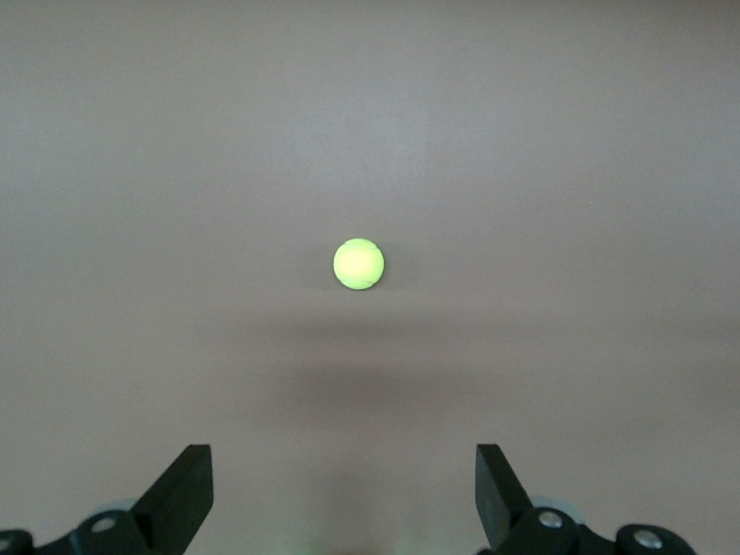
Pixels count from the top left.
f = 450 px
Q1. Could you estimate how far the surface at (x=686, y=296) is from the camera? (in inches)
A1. The camera is separated from the surface at (x=686, y=296) by 24.0 inches.

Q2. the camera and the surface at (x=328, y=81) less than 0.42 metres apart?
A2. No.

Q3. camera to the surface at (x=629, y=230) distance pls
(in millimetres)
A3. The camera is separated from the surface at (x=629, y=230) by 598 millimetres.

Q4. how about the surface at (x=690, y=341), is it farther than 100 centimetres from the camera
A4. No.

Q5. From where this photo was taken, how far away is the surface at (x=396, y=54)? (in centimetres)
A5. The distance between the lens and the surface at (x=396, y=54) is 57.3 centimetres.

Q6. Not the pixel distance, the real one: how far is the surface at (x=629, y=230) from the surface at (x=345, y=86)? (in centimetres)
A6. The vector from the surface at (x=629, y=230) to the surface at (x=345, y=86) has a length of 42.5 centimetres.

